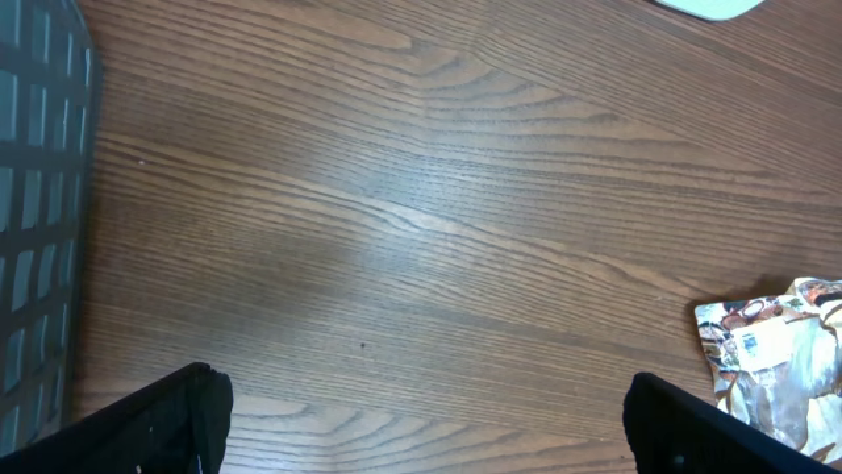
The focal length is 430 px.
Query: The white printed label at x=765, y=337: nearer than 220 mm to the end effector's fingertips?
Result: Nope.
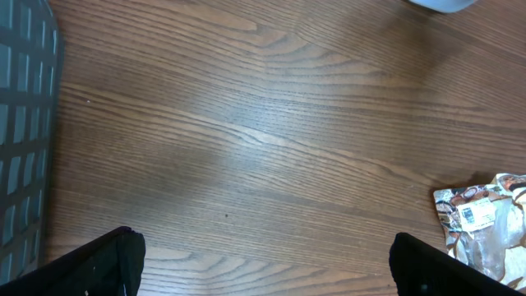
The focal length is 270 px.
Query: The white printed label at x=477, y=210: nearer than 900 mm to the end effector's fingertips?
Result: Yep.
